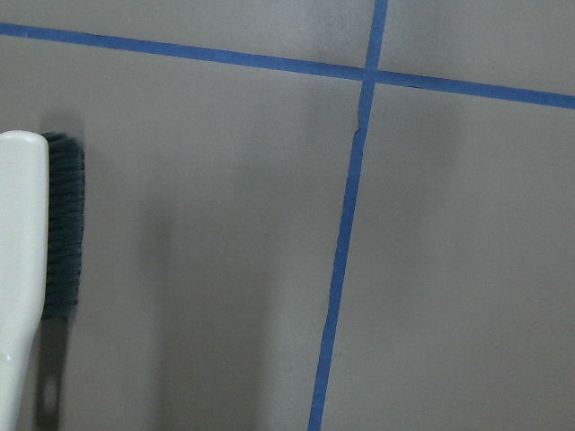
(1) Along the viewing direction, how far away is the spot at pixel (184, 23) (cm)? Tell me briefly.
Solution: 34.1cm from the camera.
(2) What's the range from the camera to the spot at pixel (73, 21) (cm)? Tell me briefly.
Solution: Roughly 34.7cm from the viewpoint.
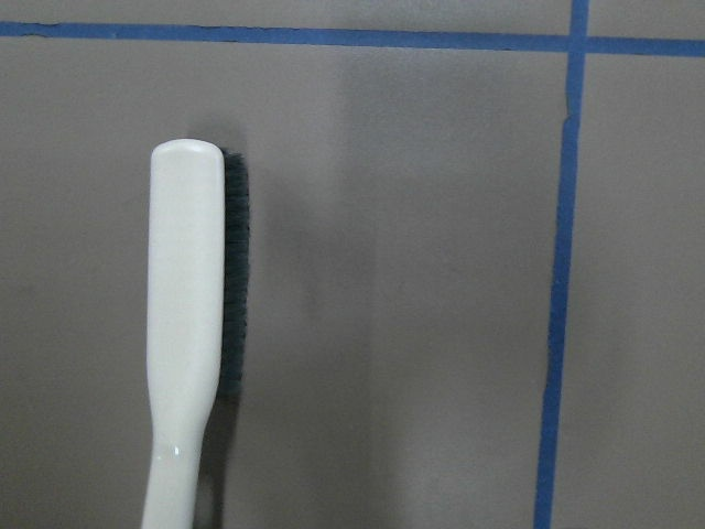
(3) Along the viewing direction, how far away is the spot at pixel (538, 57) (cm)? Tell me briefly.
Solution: 30.6cm from the camera.
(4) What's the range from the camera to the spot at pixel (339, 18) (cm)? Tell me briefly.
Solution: Roughly 31.8cm from the viewpoint.
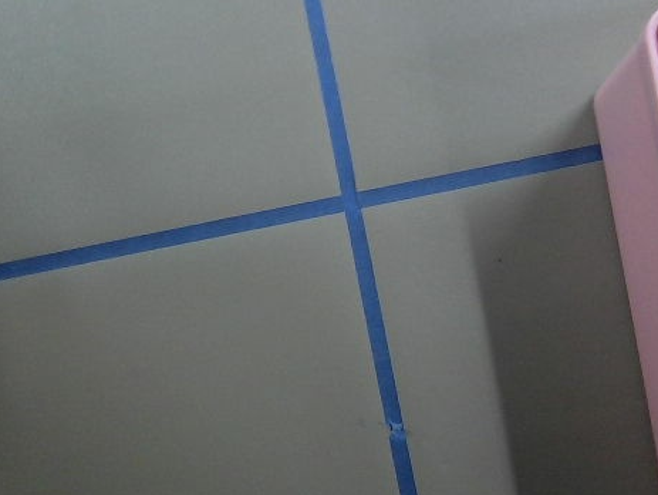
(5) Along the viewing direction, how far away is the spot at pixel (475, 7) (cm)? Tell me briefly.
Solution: 38.2cm from the camera.
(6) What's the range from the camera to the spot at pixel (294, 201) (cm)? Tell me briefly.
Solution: Roughly 38.8cm from the viewpoint.
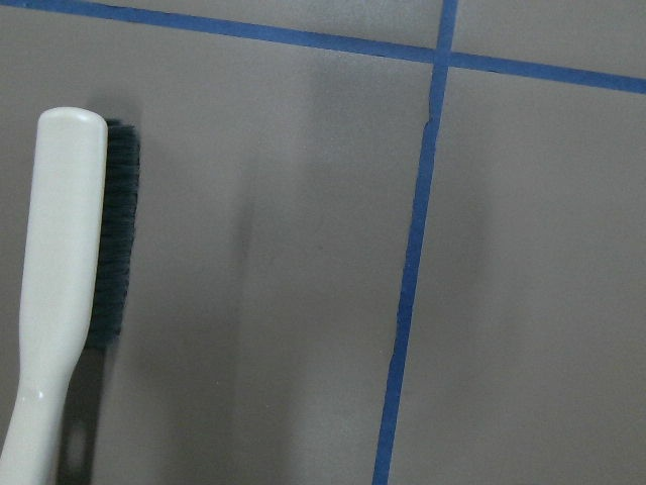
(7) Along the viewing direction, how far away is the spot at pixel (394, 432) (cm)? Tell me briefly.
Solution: 31.2cm from the camera.
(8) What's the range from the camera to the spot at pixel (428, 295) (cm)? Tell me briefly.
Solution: Roughly 31.3cm from the viewpoint.
